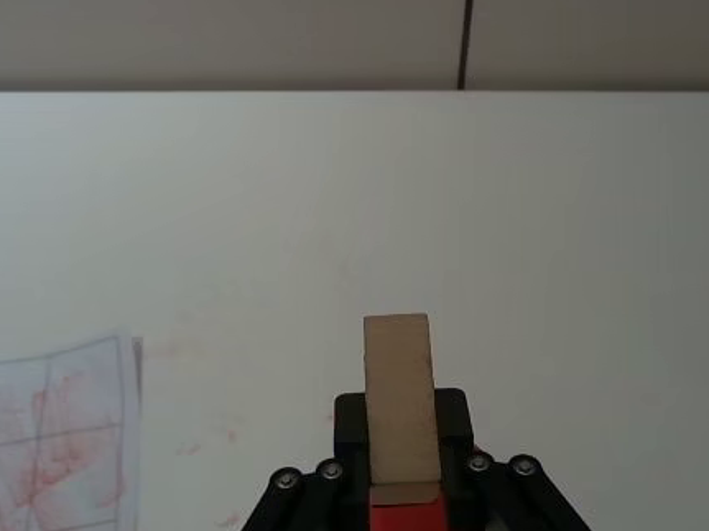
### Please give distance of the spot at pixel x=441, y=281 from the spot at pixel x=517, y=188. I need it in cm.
The segment joining the spot at pixel x=441, y=281 and the spot at pixel x=517, y=188 has a length of 7.7 centimeters.

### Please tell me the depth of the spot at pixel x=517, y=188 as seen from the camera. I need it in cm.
In this image, the depth of the spot at pixel x=517, y=188 is roughly 35.6 centimeters.

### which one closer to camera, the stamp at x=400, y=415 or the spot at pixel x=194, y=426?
Of the two, the stamp at x=400, y=415 and the spot at pixel x=194, y=426, the one nearest the camera is the stamp at x=400, y=415.

